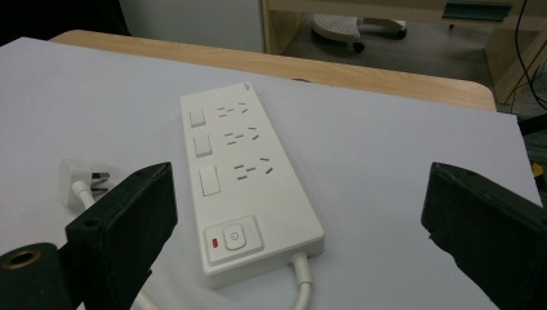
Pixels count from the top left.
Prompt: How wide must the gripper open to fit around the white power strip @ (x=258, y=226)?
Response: About 8.4 cm.

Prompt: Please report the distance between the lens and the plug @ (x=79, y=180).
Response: About 23.3 cm.

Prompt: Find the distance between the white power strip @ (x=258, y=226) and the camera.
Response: About 20.0 cm.

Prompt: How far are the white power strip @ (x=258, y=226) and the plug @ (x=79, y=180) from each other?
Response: About 15.8 cm.

